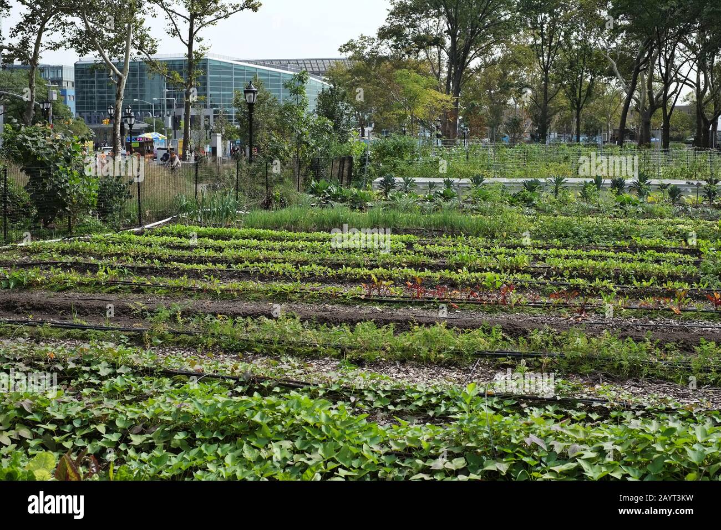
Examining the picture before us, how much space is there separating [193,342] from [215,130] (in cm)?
5370

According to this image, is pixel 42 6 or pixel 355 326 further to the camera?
pixel 42 6

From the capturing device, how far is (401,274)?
9.65 meters

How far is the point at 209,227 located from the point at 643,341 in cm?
1009

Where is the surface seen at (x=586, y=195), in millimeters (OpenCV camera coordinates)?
(5892, -1815, 18391)

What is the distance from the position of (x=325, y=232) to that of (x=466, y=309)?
6.51 m

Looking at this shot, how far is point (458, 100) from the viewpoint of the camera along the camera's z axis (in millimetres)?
48250

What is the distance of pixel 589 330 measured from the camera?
705 centimetres

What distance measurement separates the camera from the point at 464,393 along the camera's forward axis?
461 cm

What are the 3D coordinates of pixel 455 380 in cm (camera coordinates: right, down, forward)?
(78, 94, 579)

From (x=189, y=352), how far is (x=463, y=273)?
428cm

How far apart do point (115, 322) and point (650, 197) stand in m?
15.2

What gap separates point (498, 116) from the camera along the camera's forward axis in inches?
2297

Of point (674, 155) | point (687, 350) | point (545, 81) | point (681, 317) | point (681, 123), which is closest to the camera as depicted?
point (687, 350)

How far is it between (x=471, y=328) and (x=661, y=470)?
369 centimetres

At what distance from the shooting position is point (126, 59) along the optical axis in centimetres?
2409

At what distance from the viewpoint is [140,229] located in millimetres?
14648

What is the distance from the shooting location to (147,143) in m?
48.1

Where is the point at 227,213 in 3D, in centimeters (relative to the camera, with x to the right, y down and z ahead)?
(-295, -115, 1562)

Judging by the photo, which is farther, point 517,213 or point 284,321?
point 517,213

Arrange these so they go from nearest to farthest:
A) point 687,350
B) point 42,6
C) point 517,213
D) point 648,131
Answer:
point 687,350 → point 517,213 → point 42,6 → point 648,131

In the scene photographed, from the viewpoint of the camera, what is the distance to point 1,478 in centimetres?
335

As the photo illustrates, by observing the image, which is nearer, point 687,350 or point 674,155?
point 687,350
